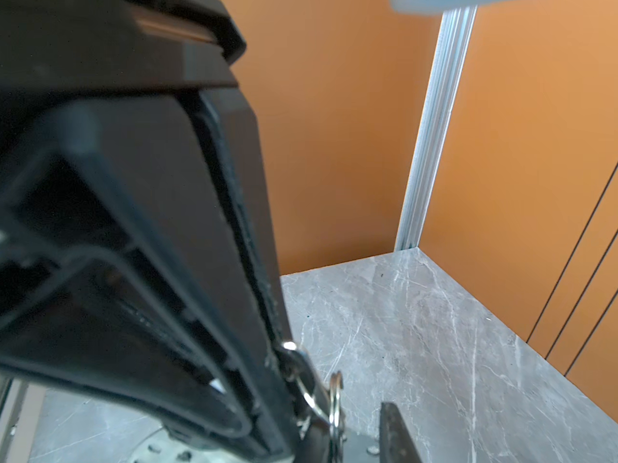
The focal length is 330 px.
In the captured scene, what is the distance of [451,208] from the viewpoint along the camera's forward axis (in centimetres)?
67.5

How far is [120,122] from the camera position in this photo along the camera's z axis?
0.048 metres

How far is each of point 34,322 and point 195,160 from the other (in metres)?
0.049

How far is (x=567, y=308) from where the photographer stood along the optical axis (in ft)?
1.534

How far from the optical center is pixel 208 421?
80 mm

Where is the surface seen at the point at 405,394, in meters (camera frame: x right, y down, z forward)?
(0.141, 0.222, 0.456)

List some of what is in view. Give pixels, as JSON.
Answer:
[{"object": "keyring", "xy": [336, 421]}]

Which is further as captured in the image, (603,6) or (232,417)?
(603,6)

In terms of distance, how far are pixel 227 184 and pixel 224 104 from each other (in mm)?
16

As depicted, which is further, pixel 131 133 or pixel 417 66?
pixel 417 66

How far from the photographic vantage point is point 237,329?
0.213 ft

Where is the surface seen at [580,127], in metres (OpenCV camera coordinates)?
(0.396, -0.144, 0.424)

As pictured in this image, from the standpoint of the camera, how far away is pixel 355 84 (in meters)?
0.579

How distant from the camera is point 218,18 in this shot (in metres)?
0.097

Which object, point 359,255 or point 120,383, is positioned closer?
point 120,383

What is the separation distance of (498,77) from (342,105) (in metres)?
0.282

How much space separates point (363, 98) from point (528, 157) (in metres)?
0.306

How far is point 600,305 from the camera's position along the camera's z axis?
42.3 cm
